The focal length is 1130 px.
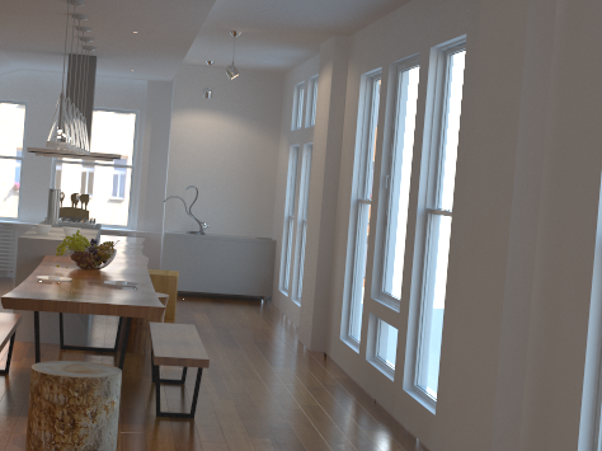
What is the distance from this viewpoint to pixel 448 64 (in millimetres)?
6962

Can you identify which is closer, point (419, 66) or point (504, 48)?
point (504, 48)

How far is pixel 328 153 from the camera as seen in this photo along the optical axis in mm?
9633

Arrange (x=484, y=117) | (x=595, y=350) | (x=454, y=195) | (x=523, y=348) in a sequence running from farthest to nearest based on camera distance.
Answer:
1. (x=454, y=195)
2. (x=484, y=117)
3. (x=523, y=348)
4. (x=595, y=350)

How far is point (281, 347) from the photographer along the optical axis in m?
9.76

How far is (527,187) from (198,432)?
244 cm

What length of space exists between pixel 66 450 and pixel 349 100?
468 cm

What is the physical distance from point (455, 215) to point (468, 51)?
90cm

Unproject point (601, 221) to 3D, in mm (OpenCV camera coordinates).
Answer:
(1152, -15, 4395)

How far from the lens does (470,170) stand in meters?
5.60

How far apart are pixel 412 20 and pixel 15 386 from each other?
3515mm

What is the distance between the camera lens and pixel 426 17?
7.14 metres

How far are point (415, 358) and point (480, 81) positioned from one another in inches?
84.5

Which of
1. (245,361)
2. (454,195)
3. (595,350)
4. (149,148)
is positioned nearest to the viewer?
(595,350)

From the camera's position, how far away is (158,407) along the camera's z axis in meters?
6.63

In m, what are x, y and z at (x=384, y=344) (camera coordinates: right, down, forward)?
(0.58, 0.84, 7.95)

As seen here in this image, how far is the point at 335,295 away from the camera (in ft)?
30.8

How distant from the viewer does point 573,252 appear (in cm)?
460

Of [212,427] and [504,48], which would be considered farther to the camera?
[212,427]

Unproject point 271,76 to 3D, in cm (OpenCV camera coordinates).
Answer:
(-36, -178, 1344)

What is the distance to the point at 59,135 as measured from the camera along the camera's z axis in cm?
663

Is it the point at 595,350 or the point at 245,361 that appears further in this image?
the point at 245,361

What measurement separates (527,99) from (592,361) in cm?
121
